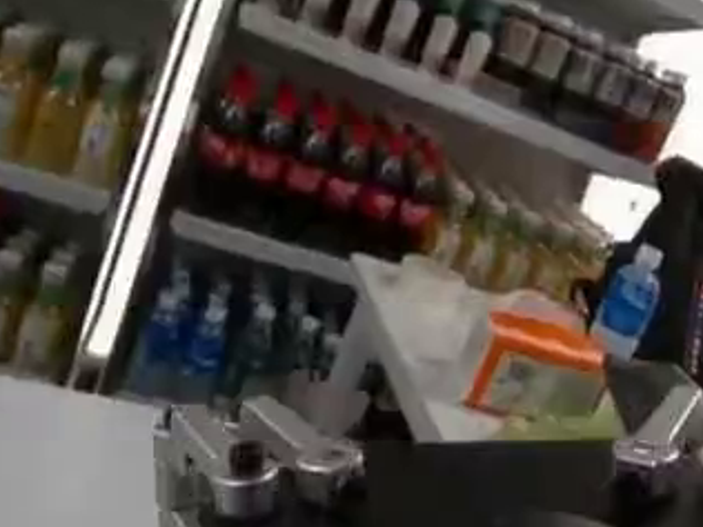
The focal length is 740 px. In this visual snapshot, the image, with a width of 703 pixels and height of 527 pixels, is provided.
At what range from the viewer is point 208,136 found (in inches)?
48.79

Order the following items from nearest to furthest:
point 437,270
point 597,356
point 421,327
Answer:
point 597,356 < point 421,327 < point 437,270

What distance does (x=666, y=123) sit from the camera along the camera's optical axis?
4.572 feet

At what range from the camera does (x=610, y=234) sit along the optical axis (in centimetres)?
156.1

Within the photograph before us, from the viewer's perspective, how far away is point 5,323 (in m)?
1.27

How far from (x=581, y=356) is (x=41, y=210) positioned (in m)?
1.06

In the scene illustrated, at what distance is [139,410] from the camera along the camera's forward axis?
0.55m

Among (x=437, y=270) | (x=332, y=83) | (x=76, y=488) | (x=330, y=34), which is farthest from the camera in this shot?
(x=332, y=83)

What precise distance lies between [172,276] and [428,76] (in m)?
0.59

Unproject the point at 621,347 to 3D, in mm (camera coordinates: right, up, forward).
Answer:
(330, -103, 870)

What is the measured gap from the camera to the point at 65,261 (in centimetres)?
130.5

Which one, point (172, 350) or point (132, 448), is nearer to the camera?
point (132, 448)

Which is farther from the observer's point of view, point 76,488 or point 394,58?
point 394,58

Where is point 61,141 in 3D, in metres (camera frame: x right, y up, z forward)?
(-0.450, 0.194, 1.211)

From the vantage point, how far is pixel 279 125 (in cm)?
126.7

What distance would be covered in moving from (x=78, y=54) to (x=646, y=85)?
3.307 feet

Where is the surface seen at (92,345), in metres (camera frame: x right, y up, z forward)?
(-0.400, -0.126, 1.221)

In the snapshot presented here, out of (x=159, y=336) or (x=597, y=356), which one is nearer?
(x=597, y=356)

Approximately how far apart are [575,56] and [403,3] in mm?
344

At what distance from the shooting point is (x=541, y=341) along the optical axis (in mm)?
749

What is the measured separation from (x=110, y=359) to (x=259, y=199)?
0.35 metres

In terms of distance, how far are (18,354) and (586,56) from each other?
111.4 cm

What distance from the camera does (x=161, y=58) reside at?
1039 millimetres
